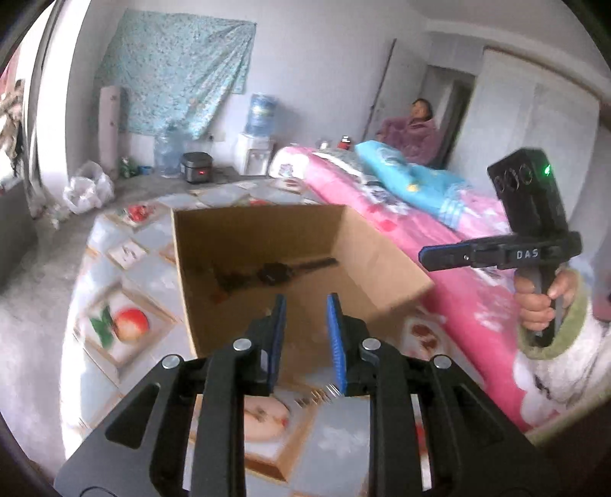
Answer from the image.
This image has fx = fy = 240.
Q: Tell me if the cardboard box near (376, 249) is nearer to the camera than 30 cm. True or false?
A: false
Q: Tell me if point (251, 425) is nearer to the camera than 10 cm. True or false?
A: false
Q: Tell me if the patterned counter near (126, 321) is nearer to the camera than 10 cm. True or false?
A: false
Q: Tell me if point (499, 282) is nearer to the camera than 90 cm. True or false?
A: true
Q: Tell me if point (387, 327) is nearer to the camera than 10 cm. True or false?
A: false
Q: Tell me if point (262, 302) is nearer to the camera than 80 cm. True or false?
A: true
